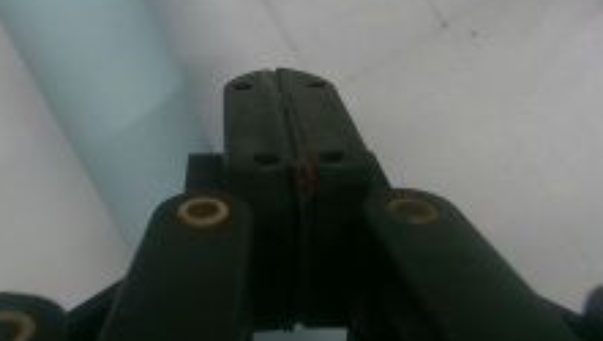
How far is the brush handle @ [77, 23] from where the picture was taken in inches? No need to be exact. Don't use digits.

Four inches

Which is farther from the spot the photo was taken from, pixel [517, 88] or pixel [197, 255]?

Pixel [517, 88]

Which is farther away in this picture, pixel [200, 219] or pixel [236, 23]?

Pixel [236, 23]

